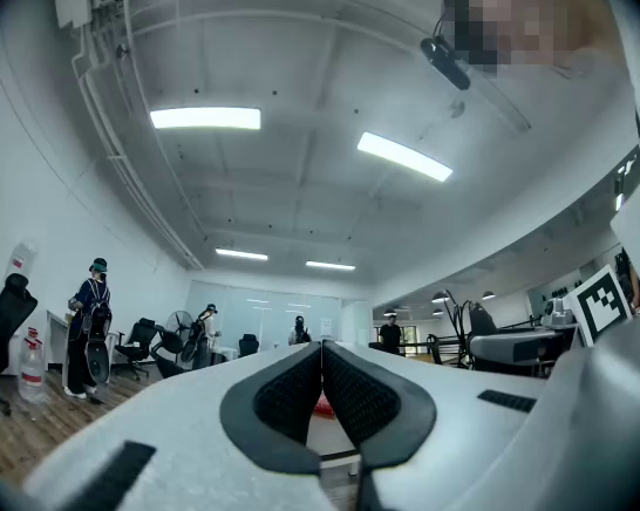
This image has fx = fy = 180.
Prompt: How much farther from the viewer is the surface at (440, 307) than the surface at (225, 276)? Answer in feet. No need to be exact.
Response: Depth difference is 7 feet.

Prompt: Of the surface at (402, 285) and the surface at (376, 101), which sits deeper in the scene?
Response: The more distant is the surface at (402, 285).

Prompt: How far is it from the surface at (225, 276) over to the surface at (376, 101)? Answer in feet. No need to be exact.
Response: About 17 feet apart.

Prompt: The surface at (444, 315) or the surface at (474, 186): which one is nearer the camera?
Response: The surface at (474, 186) is closer.

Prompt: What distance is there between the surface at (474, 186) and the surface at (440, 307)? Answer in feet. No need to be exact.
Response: Just about 20 feet.

